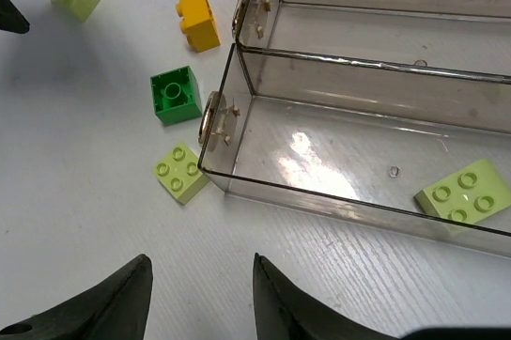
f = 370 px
Sweeping upward from the bottom border of the picture, would the yellow-green lego located at 178,173 be reached before the green lego located at 176,95?
(A) yes
(B) no
A
Which half of the picture would contain the green lego located at 176,95, right or left, after a flip that keeps the left and right edges where they are?
(A) right
(B) left
B
